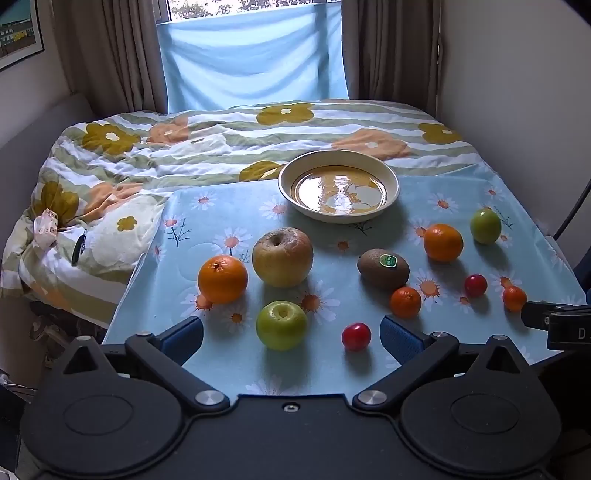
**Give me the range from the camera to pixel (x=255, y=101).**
151 centimeters.

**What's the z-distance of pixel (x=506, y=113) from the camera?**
76 centimeters.

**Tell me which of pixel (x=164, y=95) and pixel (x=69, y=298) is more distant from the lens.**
Pixel (x=164, y=95).

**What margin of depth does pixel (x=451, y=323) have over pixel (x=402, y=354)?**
17 centimeters.

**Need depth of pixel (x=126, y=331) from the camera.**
28 centimeters.

